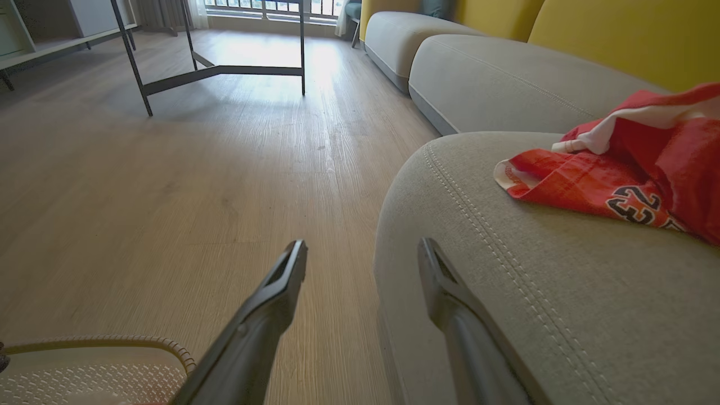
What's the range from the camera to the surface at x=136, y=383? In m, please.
0.29 m
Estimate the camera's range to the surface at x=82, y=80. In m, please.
1.40 m
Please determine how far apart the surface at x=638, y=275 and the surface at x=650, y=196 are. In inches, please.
3 in
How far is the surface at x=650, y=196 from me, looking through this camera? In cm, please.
20 cm
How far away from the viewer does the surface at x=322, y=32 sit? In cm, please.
323 cm
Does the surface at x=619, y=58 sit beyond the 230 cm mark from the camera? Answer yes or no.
no
